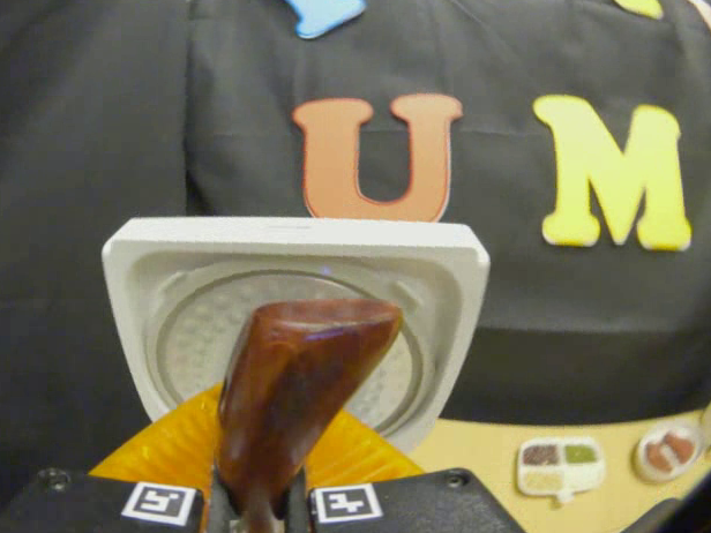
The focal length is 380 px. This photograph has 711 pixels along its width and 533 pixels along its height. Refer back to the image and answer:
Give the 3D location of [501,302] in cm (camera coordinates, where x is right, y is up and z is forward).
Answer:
(27.7, -7.8, 65.2)

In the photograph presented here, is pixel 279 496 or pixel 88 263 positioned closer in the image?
pixel 279 496

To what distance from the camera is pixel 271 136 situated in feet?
2.31

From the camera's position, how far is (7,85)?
0.43 m

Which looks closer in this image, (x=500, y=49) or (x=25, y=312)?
(x=25, y=312)

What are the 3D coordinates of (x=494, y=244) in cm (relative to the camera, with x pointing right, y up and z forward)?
(26.0, 4.2, 64.9)

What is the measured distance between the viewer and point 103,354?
587mm

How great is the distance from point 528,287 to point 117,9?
1.12 m

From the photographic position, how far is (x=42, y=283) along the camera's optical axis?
0.53 m

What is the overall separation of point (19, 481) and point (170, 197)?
0.84 metres

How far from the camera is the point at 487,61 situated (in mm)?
603

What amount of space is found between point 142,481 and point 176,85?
94.3cm

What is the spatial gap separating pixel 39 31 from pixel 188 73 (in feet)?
1.39

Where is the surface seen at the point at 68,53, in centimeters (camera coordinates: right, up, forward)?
(-60.6, 55.4, 50.6)

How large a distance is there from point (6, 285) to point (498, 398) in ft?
3.31

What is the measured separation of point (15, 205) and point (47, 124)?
21.3 cm

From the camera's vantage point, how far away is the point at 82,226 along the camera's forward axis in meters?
0.55

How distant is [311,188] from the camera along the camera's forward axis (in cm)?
69.4

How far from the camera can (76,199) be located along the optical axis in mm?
541

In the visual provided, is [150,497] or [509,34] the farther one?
[509,34]

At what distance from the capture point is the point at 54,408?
1.738 feet
